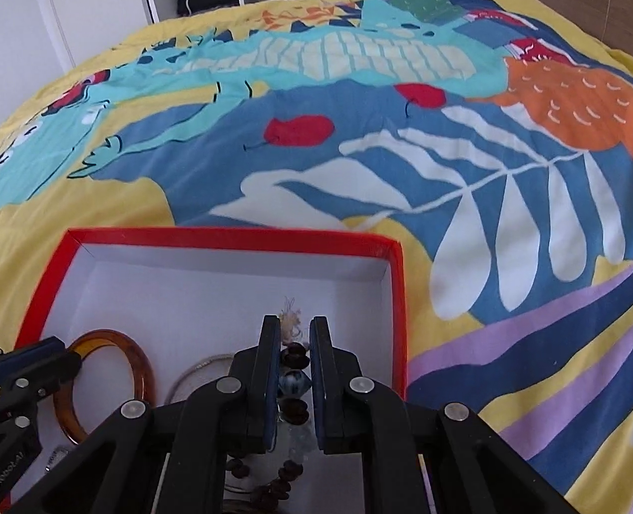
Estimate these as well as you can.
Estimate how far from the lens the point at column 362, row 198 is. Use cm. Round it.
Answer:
18
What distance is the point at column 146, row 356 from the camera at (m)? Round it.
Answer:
0.14
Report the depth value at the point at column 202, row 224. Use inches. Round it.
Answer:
7
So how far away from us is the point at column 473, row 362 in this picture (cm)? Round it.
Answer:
13
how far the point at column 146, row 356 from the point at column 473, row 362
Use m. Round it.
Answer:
0.16
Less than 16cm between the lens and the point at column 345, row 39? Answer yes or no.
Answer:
No
